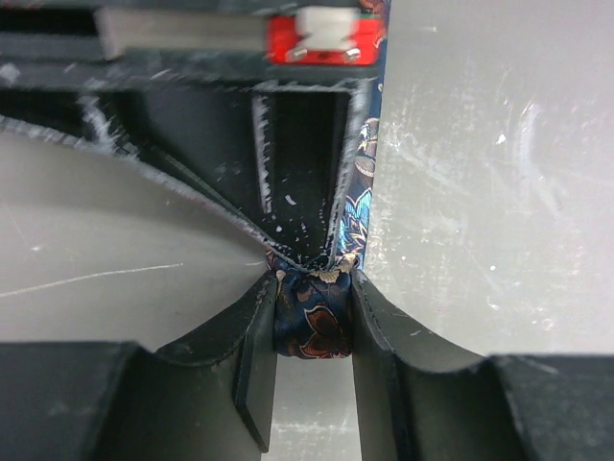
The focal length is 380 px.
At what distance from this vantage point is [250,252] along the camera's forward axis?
0.152 meters

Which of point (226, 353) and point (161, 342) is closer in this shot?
point (226, 353)

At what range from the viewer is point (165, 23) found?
67mm

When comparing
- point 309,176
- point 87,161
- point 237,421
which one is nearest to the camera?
point 237,421

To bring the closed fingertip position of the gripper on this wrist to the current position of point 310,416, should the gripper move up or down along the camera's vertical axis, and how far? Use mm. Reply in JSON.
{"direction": "down", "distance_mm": 61}

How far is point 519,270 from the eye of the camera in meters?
0.162

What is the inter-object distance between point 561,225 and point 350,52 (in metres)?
0.141

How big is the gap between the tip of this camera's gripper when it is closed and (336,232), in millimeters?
30

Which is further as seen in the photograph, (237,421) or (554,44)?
(554,44)

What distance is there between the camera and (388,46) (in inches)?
5.90

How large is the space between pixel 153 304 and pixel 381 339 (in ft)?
0.348

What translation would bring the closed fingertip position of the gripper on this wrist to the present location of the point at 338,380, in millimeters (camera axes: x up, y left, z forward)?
(-45, -10, 11)

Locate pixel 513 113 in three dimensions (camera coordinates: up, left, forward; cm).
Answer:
(4.9, -8.5, 15.6)

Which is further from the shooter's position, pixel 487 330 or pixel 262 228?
pixel 487 330

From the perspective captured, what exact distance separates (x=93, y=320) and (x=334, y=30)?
0.469 feet

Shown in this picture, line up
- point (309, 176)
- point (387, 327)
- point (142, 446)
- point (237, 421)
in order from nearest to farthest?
point (142, 446) < point (237, 421) < point (387, 327) < point (309, 176)

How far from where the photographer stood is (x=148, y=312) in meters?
0.151

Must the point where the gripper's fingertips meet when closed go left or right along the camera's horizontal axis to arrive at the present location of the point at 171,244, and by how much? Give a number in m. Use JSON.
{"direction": "left", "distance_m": 0.057}

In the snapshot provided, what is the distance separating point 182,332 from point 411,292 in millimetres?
97

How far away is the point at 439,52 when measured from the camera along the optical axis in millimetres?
151

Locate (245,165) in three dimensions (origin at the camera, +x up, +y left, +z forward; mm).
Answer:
(19, 19, 107)

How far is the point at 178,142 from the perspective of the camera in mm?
101

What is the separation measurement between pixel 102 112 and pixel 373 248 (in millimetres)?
108

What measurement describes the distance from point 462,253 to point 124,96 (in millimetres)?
137

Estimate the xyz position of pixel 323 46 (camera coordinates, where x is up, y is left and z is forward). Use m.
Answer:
(0.034, -0.002, 0.069)

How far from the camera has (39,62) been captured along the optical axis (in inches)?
2.88

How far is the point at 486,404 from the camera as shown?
1.25 inches
